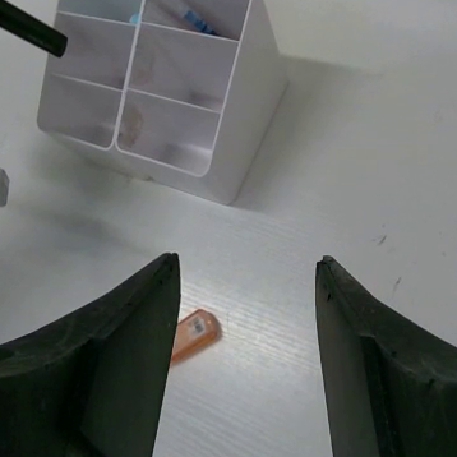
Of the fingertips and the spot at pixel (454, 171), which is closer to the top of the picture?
The spot at pixel (454, 171).
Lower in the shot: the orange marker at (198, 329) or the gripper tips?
The orange marker at (198, 329).
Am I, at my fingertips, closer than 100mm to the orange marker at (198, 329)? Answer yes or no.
No.
